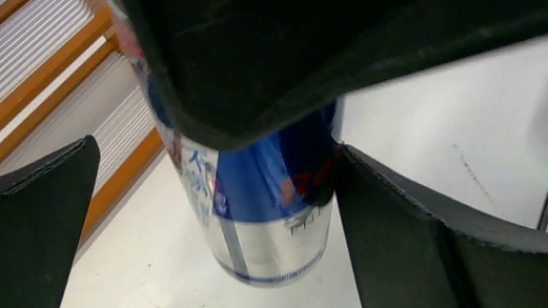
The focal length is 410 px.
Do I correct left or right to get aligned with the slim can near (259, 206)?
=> Right.
